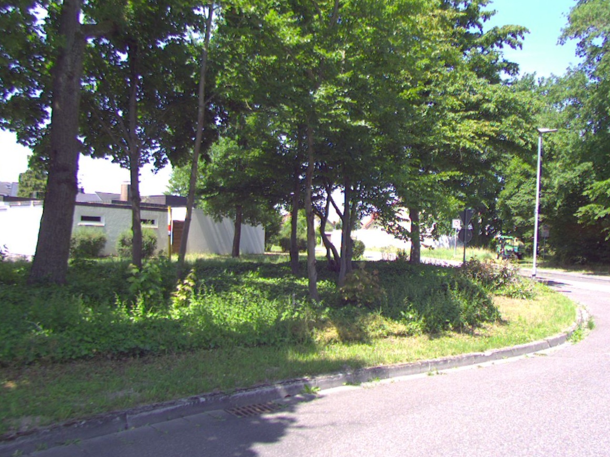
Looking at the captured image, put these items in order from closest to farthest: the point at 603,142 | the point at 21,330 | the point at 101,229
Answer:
1. the point at 21,330
2. the point at 101,229
3. the point at 603,142

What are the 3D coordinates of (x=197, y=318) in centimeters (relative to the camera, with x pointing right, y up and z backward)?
(-141, -114, -676)

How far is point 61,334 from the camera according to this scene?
611 centimetres

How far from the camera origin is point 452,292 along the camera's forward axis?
31.2 ft

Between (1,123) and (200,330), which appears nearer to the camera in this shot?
(200,330)

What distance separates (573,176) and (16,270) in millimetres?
25653

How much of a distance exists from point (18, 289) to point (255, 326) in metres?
4.26

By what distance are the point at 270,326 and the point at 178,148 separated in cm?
1078

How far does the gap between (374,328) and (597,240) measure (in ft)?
89.0

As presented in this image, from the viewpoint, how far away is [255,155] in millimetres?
16605

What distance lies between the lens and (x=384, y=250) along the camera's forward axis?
24.2m

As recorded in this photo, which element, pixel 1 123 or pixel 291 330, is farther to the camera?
pixel 1 123

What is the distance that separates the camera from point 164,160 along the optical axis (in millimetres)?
15349

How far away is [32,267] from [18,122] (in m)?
7.58

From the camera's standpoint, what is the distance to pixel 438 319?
8260 mm

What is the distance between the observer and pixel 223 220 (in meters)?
29.6

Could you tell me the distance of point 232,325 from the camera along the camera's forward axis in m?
7.08

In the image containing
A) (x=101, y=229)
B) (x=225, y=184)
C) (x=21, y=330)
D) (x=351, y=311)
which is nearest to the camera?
(x=21, y=330)

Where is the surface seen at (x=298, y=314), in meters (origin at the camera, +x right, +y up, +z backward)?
(-0.09, -1.21, -7.58)

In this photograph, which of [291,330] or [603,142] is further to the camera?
[603,142]

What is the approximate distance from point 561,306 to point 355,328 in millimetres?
6644

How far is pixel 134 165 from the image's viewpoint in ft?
42.8

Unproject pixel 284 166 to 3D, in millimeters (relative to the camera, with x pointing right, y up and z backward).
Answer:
(-558, 1614, -14281)
